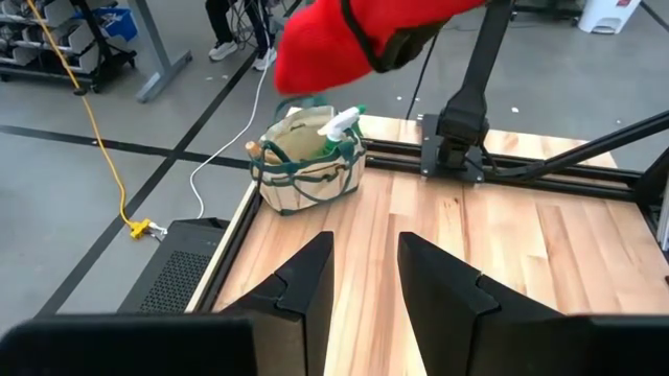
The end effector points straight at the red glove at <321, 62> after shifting 0.020 meters left and 0.059 meters up.
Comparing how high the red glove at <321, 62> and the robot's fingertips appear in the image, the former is higher.
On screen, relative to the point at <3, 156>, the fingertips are lower.
